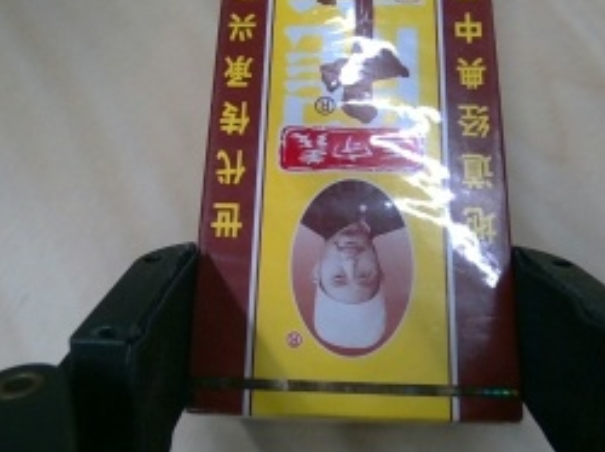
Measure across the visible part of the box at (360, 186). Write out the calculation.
Actual size: about 5.0 cm
Edge pixels: (206, 186), (504, 186)
Apparent size = 504 - 206 = 298 px
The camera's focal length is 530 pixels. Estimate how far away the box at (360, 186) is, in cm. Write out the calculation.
Distance = focal length * actual size / apparent size = 530 * 5.0 / 298 = 8.9 cm
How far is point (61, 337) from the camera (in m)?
0.122
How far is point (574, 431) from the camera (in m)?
0.071
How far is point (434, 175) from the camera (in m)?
0.088
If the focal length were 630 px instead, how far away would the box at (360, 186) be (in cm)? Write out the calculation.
Distance = focal length * actual size / apparent size = 630 * 5.0 / 298 = 10.6 cm
